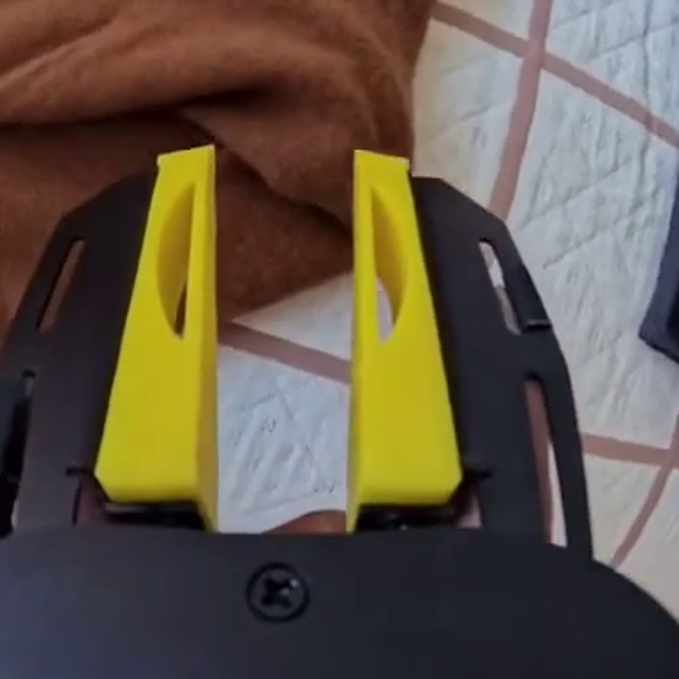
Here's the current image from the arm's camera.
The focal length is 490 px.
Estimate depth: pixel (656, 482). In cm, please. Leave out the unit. 27.2
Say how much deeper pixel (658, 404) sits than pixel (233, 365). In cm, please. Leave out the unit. 3.8
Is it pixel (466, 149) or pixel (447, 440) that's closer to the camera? pixel (447, 440)
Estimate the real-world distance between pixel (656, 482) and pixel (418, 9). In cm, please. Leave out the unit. 30.0
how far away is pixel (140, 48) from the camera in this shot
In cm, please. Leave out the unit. 16.8
